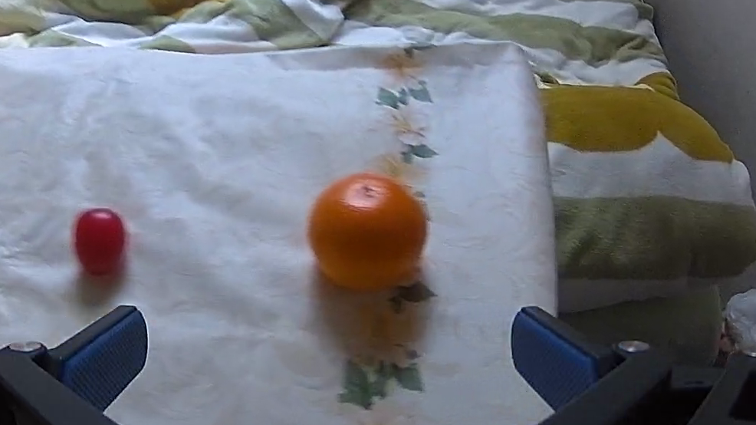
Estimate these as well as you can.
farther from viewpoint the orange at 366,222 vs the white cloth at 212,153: white cloth
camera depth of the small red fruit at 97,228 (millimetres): 265
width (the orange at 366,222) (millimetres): 54
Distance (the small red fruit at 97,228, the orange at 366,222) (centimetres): 13.0
